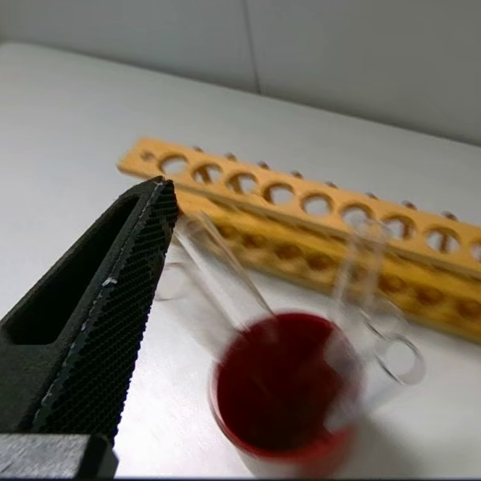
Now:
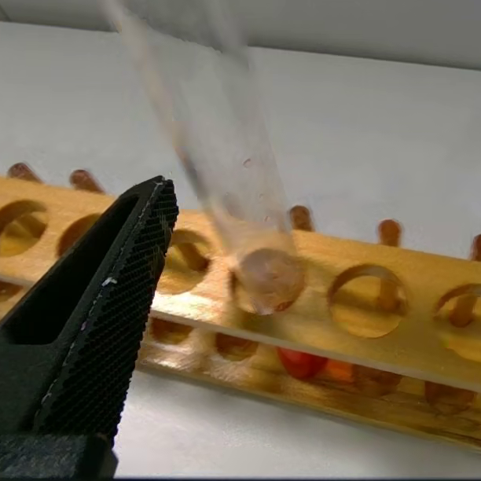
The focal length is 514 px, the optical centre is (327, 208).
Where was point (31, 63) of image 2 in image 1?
[288, 125]
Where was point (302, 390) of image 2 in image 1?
out of view
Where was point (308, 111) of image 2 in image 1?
out of view
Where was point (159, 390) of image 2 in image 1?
[419, 334]
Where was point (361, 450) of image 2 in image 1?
out of view
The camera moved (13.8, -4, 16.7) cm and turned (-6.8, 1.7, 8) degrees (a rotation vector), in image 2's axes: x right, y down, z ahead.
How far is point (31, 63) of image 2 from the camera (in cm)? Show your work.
In image 1: (288, 125)
Lens distortion: small
Without the rotation = (288, 125) rotated by (6.8, -1.7, -8) degrees = (256, 68)
Shift in x = 256 - 31 = 225 px
Pixels from centre = 256 - 327 = -71 px
Depth = (focal length * move right - pixels from centre * move ahead) / shift = (514 * 13.8 - (-71) * 16.7) / 225 = (7093.2 - (-1185.7)) / 225 = 8278.9 / 225 = 36.8 cm
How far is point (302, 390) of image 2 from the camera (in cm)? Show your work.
In image 1: out of view, so can't triangulate
Estimated depth: about 20.3 cm
